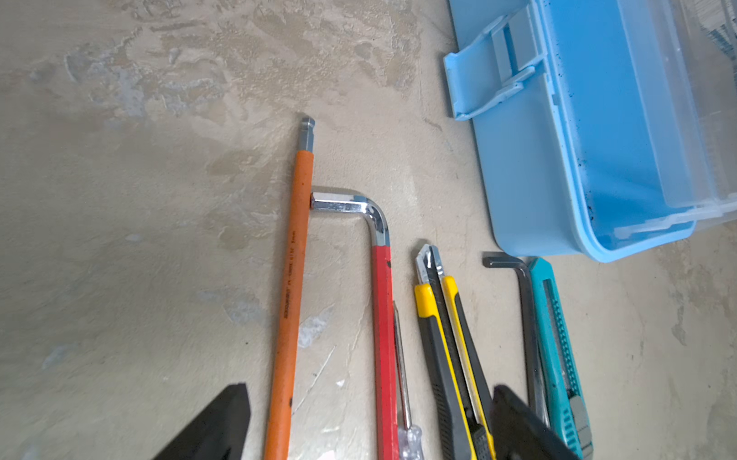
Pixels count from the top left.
(1) Checking: how far is the surface at <65, 202> from my camera right now? (Unit: cm) Number only.
Solution: 13.6
(2) Am I right that the surface at <703, 160> is closer to the camera than the surface at <37, 62>, or not?
Solution: Nope.
(3) Between the surface at <634, 98> and the surface at <703, 160>, what's the distance? (Unit: cm) Number only.
Solution: 9.1
(4) What is the depth value of the surface at <447, 389>? (Unit: cm) Number only.
Solution: 19.1
(5) Does the surface at <496, 26> lie farther from the camera than the surface at <233, 271>?
Solution: Yep.
(6) Has the surface at <634, 98> got more than 20 centimetres of space between it and the camera?
Solution: Yep.
(7) Judging from the image, how far is the surface at <496, 26> from the surface at <447, 389>? (Unit: cm) Number only.
Solution: 22.9
